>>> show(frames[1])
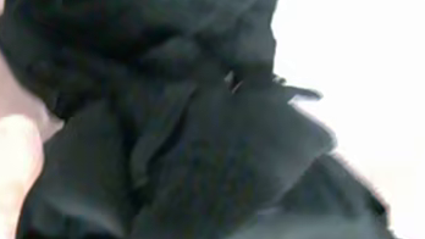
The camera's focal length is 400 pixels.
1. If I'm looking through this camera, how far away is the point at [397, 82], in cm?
35.6 cm
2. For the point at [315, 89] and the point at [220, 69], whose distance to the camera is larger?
The point at [315, 89]
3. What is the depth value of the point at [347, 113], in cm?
34.1 cm
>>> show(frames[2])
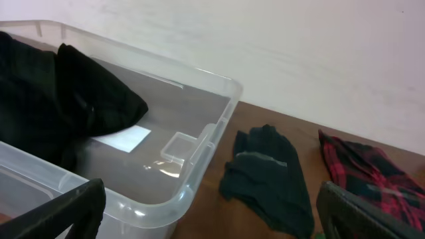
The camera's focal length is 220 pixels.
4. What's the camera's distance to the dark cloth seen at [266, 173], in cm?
32.4 cm
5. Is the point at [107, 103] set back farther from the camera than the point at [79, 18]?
No
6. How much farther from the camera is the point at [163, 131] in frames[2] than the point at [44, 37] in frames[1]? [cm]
11.8 cm
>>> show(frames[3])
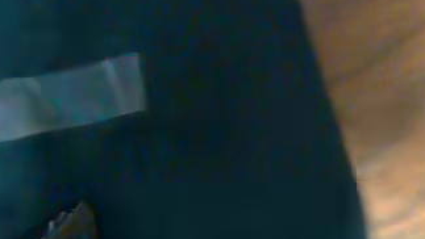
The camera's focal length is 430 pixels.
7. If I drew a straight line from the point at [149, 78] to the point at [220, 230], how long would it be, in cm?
5.0 cm
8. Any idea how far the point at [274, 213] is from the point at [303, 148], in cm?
2.1 cm
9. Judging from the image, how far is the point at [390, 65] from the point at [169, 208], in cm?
7.8 cm
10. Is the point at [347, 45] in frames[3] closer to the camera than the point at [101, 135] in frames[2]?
Yes
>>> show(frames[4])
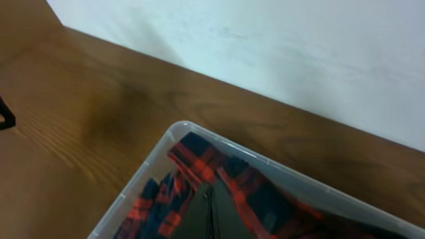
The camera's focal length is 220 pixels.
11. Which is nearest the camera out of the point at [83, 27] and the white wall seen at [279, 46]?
The white wall seen at [279, 46]
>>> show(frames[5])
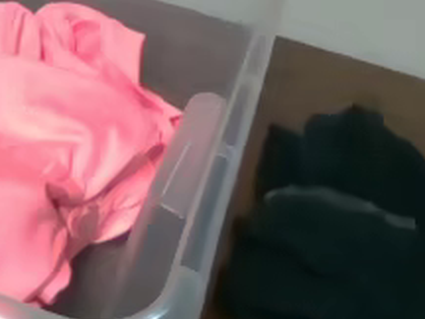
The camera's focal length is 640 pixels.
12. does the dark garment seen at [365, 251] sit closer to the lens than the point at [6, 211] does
No
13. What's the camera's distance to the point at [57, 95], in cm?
31.2 cm
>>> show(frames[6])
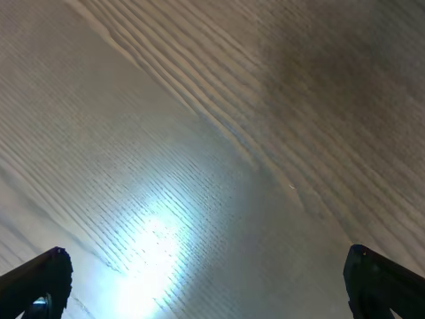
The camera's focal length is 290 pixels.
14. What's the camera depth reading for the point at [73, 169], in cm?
30.5 cm
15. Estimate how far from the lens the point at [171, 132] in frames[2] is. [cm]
40.4 cm
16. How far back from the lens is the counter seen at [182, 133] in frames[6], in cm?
29.0 cm
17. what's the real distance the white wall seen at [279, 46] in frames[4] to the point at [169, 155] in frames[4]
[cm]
28.3 cm
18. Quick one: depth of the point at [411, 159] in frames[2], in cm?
55.3 cm
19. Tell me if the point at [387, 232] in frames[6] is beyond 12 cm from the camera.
Yes
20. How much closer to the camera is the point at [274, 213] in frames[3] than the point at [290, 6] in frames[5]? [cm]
46.7 cm
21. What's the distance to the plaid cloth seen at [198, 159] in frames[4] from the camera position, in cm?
27.8 cm
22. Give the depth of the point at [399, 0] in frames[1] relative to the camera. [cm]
37.1 cm
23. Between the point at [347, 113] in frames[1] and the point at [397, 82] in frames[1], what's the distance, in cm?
5.7 cm
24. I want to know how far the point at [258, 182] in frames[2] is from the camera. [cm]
30.9 cm
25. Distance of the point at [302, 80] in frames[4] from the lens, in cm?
43.5 cm
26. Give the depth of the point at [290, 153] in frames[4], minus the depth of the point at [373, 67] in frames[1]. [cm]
8.9 cm
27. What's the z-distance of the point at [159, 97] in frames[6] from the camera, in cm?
28.9 cm
